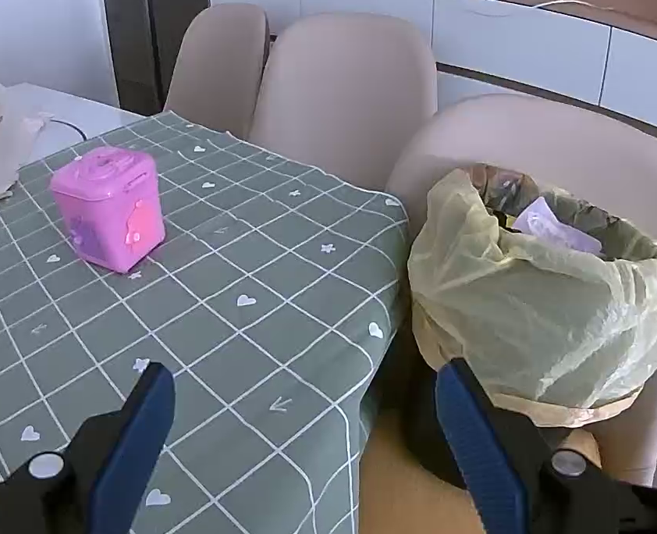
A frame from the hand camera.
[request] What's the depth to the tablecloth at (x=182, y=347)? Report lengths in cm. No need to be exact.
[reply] The depth is 34 cm.
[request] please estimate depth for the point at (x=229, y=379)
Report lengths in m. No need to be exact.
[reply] It's about 0.32 m away.
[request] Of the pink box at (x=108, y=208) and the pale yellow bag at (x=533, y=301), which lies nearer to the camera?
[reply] The pale yellow bag is closest.
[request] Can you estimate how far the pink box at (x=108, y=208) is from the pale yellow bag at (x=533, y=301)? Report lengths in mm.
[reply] They're about 335 mm apart.
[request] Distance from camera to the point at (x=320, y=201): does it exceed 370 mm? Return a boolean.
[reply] True
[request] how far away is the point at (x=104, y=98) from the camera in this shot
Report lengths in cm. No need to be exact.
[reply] Approximately 210 cm.
